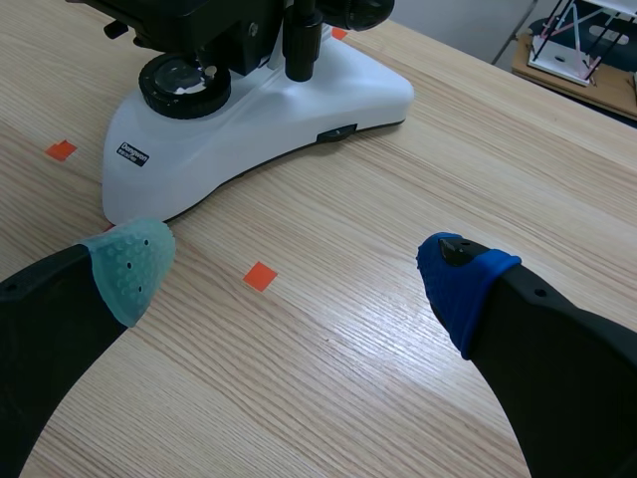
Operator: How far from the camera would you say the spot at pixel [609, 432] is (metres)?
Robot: I'd estimate 0.06 metres.
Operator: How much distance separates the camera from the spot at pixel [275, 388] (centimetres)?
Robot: Depth: 26 centimetres.
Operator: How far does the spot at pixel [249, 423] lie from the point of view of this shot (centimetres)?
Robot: Somewhere near 25 centimetres.
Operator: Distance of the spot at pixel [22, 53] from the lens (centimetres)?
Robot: About 39 centimetres from the camera.
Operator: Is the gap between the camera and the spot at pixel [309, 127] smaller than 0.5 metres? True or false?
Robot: True
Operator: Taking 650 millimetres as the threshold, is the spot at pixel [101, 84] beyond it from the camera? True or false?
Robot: False
